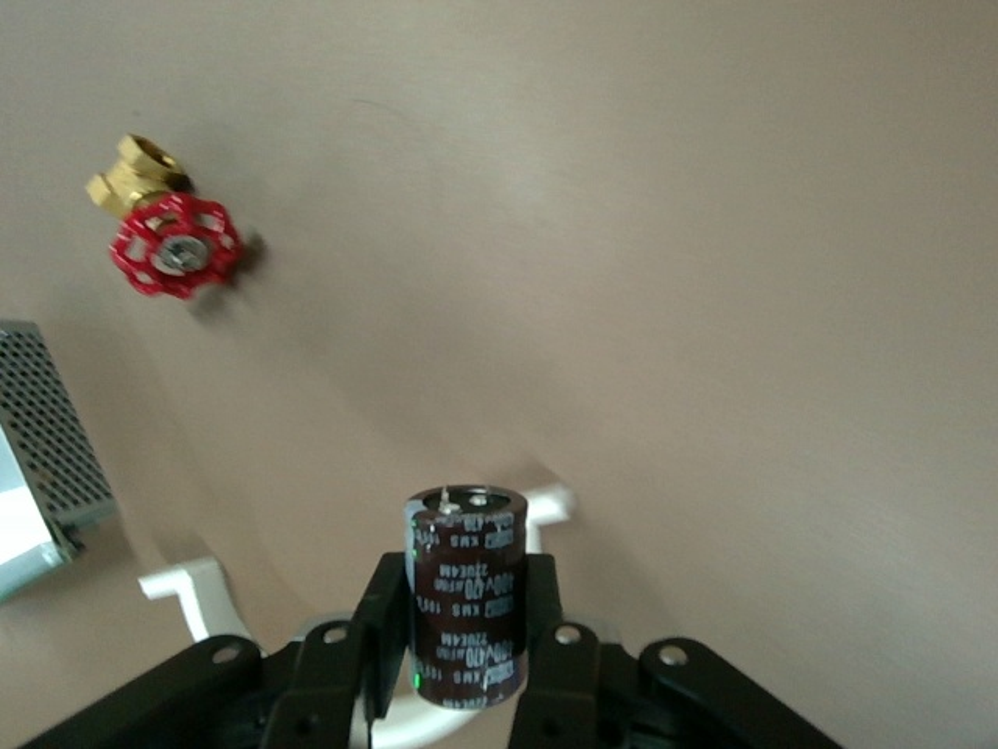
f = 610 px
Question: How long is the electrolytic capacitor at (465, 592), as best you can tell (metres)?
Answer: My estimate is 0.050 m.

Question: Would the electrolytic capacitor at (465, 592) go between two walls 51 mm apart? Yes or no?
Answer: yes

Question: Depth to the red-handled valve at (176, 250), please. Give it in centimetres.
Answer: I'd say 25.2 cm.

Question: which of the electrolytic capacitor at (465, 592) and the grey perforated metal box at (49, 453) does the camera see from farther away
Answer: The grey perforated metal box is the farther one.

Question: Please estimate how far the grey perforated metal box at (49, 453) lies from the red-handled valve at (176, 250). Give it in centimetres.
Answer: approx 12.5 cm

